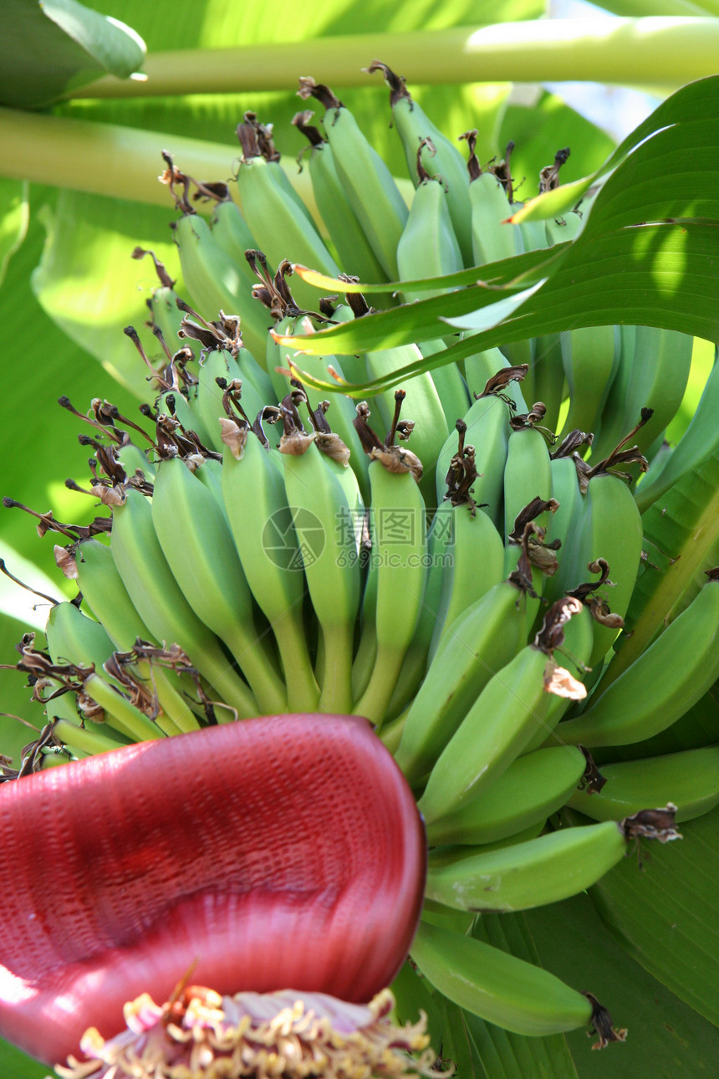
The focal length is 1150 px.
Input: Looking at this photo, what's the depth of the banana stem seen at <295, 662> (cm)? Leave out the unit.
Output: 46.8
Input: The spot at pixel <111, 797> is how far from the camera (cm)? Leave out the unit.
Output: 38.8
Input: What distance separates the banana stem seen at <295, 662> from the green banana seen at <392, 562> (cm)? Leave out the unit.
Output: 6.1
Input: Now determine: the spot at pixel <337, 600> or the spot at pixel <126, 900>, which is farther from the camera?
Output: spot at pixel <337, 600>
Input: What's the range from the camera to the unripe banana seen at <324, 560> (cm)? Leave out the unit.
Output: 45.0
